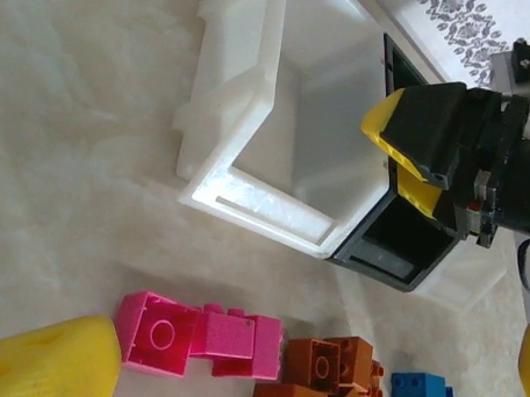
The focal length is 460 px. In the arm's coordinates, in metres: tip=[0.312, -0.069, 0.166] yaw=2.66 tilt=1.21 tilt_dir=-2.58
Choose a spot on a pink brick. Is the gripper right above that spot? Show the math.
Pink brick: pixel (154, 325)
Where the gripper would land: (1, 371)
Offset right in the image ~ 0.048 m
Offset up in the image ~ 0.023 m
Image right, in the arm's axes = (cos(yaw), sin(yaw)) = (cos(2.66), sin(2.66)) = (-0.886, 0.463)
Image up, in the arm's axes = (-sin(yaw), cos(yaw)) = (-0.463, -0.886)
Move = offset right * image right + offset up * image up = 0.048 * (-0.886, 0.463) + 0.023 * (-0.463, -0.886) = (-0.053, 0.002) m
Goal = tip + move = (0.312, -0.069) + (-0.053, 0.002) = (0.259, -0.067) m
Distance to move = sqrt((-0.053)**2 + 0.002**2) = 0.053 m
Lined up (within 0.02 m)? 0.053 >= 0.02, so no
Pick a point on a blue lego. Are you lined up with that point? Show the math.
Blue lego: pixel (417, 392)
Where the gripper would land: (1, 371)
Offset right in the image ~ 0.301 m
Offset up in the image ~ 0.004 m
Image right, in the arm's axes = (cos(yaw), sin(yaw)) = (cos(2.66), sin(2.66)) = (-0.886, 0.463)
Image up, in the arm's axes = (-sin(yaw), cos(yaw)) = (-0.463, -0.886)
Move = offset right * image right + offset up * image up = 0.301 * (-0.886, 0.463) + 0.004 * (-0.463, -0.886) = (-0.269, 0.136) m
Goal = tip + move = (0.312, -0.069) + (-0.269, 0.136) = (0.043, 0.067) m
Distance to move = sqrt((-0.269)**2 + 0.136**2) = 0.301 m
Lined up (within 0.02 m)? 0.301 >= 0.02, so no
